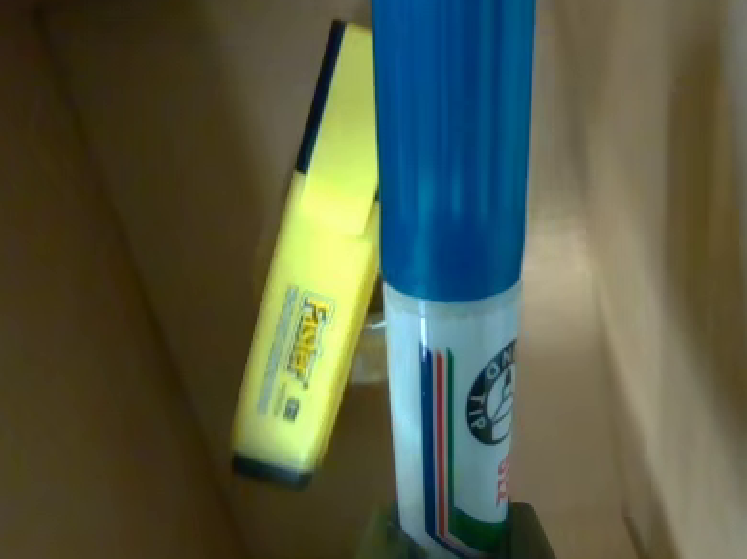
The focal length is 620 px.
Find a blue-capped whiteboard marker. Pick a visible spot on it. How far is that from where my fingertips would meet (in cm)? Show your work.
Where the fingertips would meet: at (456, 534), depth ≈ 9.5 cm
Blue-capped whiteboard marker: at (452, 8), depth ≈ 5.6 cm
Ahead = object depth − fingertip depth = 5.6 − 9.5 = -3.9 cm
Right of the fingertips ≈ 0.0 cm
Down from the fingertips ≈ -6.2 cm
Distance = √(ahead² + right² + down²) = √((-3.9)² + 0.0² + (-6.2)²) = 7.3 cm
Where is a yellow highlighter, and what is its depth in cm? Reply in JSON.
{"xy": [324, 259], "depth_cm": 14.2}
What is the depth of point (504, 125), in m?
0.061
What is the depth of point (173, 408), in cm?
18.3
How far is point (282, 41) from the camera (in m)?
0.157
